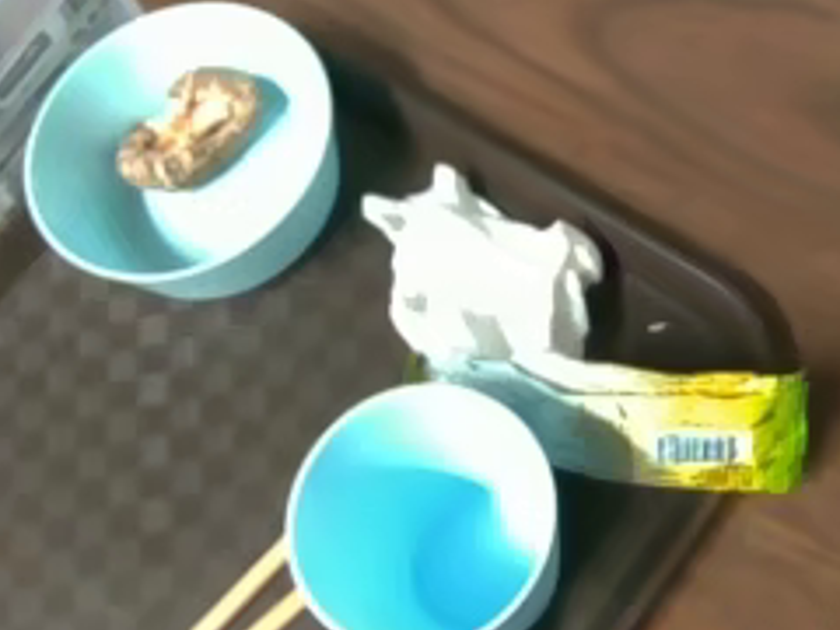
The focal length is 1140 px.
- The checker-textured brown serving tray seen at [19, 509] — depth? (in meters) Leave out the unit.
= 0.425
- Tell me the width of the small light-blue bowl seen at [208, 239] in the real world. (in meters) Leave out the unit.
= 0.123
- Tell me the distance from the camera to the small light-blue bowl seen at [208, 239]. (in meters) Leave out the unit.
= 0.457
